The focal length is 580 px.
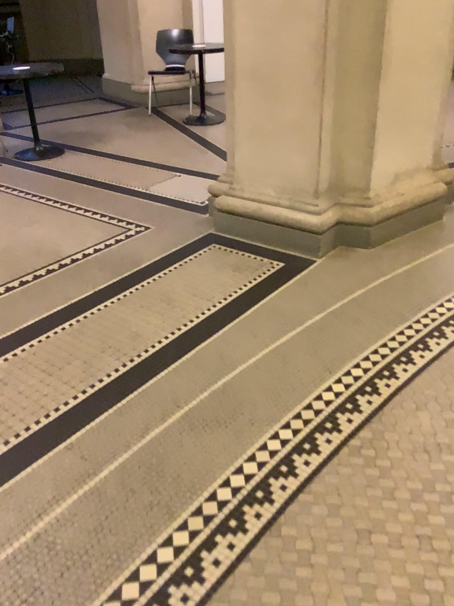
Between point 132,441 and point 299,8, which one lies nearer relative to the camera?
point 132,441

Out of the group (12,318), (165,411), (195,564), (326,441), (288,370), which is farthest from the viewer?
(12,318)

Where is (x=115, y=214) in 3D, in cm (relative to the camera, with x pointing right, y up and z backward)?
(-71, 57, -368)

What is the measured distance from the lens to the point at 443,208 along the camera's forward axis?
353 centimetres

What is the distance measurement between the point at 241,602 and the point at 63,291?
5.92ft

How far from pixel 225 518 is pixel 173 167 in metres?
3.37

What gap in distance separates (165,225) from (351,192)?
1.12m

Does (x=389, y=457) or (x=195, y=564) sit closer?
(x=195, y=564)

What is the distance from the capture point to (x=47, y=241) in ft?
11.0

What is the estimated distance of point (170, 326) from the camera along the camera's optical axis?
2.49 metres

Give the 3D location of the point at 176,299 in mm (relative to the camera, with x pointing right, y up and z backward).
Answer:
(-238, 18, -2700)

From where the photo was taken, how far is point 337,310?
2.56 metres

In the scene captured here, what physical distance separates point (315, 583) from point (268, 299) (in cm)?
141

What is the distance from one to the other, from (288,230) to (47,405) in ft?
5.36

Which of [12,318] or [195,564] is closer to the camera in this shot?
[195,564]

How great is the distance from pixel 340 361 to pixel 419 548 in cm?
82

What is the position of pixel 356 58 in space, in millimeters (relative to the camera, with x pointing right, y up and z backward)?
(629, 1186, -2776)

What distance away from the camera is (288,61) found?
2.76 meters

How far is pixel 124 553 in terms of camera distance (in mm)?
1520

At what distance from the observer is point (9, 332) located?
249 cm

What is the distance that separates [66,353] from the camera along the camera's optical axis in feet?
7.67

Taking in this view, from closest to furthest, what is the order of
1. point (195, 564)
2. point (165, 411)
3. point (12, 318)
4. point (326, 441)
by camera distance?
1. point (195, 564)
2. point (326, 441)
3. point (165, 411)
4. point (12, 318)

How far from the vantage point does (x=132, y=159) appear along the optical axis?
186 inches
